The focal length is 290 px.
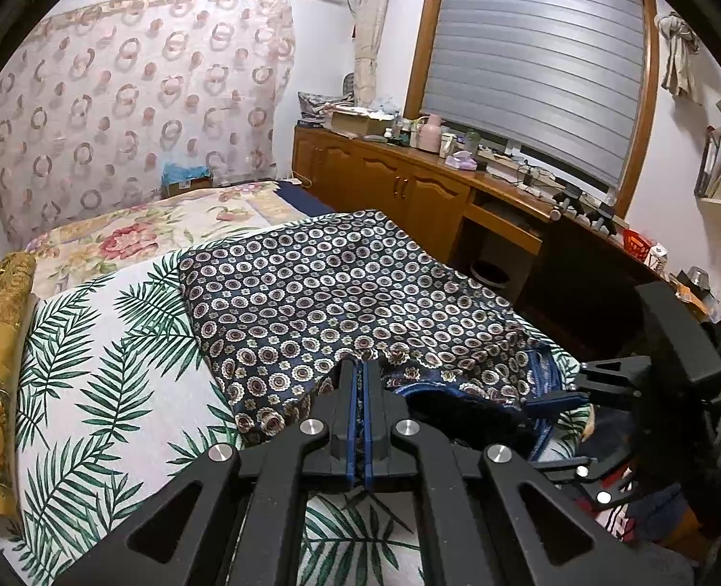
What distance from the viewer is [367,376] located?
108 mm

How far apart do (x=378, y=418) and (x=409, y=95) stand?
2.18 metres

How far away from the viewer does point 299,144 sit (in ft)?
6.85

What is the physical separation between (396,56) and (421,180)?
1149 mm

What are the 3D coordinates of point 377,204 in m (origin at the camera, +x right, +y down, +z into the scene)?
(0.100, -0.530, 1.725)

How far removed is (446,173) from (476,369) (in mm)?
1309

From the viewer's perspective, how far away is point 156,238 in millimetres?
864

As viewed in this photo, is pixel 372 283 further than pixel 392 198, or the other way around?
pixel 392 198

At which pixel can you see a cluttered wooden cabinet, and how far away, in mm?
[392,181], 1582 mm

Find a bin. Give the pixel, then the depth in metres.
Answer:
(492,272), 1.656 metres

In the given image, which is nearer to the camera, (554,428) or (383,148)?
(554,428)

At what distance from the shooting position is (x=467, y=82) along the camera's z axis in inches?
56.44

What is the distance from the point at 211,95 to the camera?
1465mm

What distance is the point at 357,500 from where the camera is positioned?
15.4cm

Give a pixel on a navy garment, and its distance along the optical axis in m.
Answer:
[344, 287], 0.305 m

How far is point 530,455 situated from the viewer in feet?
0.60

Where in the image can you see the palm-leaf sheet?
(105, 358)

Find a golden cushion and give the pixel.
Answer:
(5, 334)

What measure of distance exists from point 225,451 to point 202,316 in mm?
196

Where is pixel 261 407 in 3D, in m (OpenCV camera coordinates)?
(-0.066, 0.077, 0.179)

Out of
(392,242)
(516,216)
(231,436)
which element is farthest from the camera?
(516,216)

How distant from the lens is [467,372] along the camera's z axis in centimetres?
23.2
